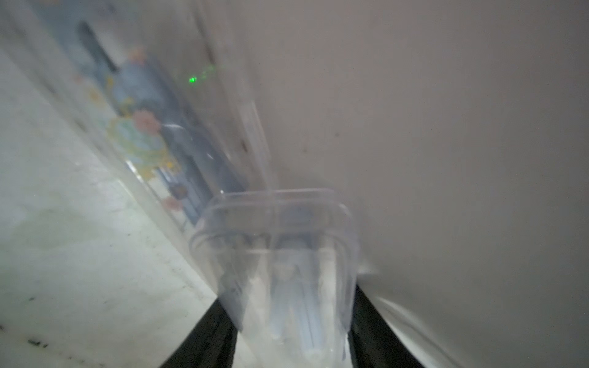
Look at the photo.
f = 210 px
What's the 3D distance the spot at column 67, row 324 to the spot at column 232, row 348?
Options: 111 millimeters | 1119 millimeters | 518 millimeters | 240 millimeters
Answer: 111 millimeters
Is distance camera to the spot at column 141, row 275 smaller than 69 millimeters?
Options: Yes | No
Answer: No
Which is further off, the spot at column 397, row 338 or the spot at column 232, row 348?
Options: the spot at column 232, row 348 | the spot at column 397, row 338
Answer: the spot at column 232, row 348
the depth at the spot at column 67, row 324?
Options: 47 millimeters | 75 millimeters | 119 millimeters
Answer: 119 millimeters
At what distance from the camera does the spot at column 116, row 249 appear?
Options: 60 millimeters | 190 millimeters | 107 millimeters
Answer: 107 millimeters
